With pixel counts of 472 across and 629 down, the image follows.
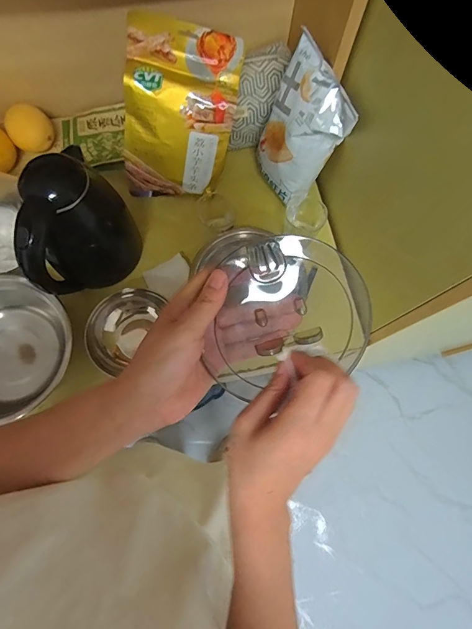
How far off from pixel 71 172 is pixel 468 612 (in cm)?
171.6

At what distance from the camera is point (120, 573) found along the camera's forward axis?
248 mm

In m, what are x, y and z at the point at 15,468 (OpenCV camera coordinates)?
(-0.164, 0.114, 0.271)

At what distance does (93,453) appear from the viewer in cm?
28.5

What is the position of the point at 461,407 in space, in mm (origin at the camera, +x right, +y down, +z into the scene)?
(880, 362, 1422)

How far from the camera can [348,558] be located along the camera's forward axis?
1356 millimetres

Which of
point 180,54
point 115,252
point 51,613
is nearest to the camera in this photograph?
point 51,613

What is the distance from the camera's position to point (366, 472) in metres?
1.426

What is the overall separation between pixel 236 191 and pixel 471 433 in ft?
4.392

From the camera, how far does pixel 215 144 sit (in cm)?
60.9

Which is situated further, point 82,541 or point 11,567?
point 82,541

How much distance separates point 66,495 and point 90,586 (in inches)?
2.82

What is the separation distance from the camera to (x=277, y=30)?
676mm

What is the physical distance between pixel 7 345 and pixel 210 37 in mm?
593

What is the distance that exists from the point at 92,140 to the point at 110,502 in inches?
26.88

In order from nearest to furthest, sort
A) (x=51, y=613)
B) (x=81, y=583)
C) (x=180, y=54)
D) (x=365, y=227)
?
1. (x=51, y=613)
2. (x=81, y=583)
3. (x=180, y=54)
4. (x=365, y=227)

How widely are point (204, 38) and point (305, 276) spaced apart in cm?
39.9

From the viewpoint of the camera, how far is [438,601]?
4.120 ft

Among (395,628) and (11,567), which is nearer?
(11,567)

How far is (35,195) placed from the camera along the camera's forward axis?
480mm

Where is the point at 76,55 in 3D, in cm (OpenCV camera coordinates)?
(-29.7, -48.4, 68.1)

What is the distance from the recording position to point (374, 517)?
1.394 meters

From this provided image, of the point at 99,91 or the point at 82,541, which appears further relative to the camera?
the point at 99,91
